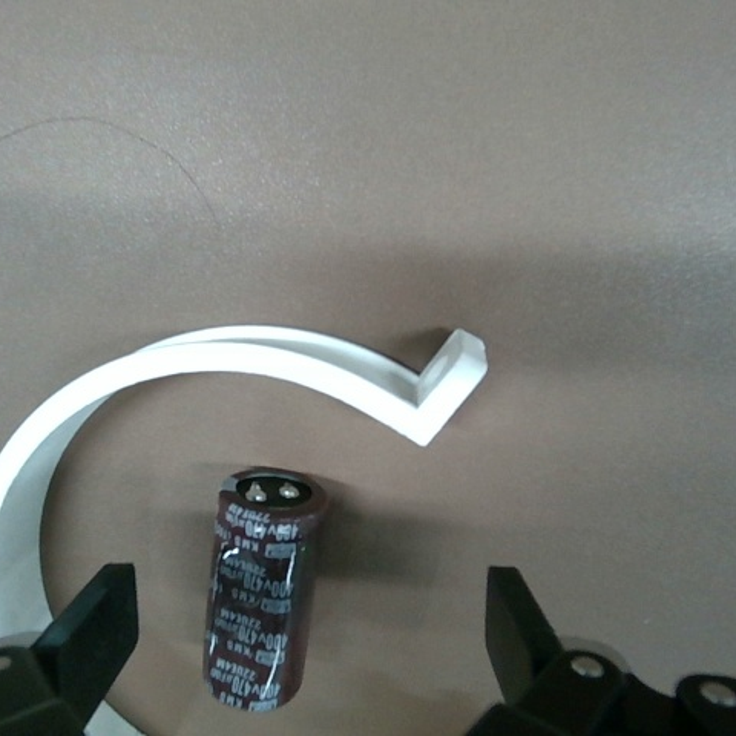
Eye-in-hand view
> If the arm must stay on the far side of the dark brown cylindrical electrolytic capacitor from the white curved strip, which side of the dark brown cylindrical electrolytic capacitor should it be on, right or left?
Left.
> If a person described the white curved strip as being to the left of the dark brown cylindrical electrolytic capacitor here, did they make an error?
Yes.
